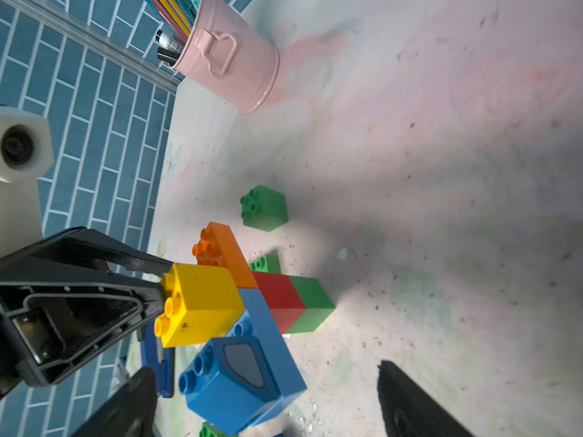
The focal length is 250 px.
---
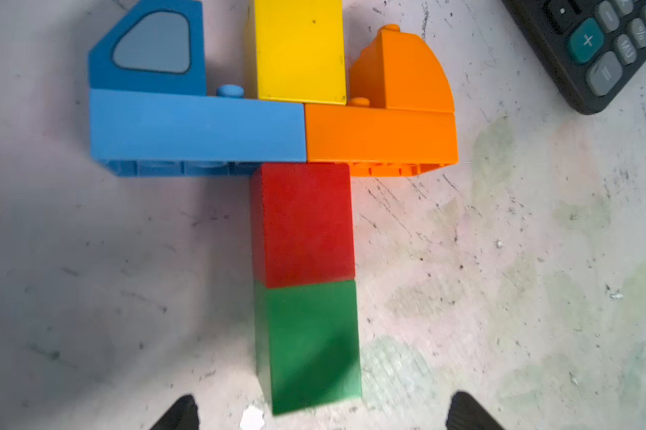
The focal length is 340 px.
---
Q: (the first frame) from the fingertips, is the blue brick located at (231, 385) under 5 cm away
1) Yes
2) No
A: 1
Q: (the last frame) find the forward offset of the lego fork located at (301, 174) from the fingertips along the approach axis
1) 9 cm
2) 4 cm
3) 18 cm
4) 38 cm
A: 2
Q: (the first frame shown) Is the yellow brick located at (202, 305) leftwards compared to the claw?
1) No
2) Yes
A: 2
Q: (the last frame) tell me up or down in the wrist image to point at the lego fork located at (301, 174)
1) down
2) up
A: 2
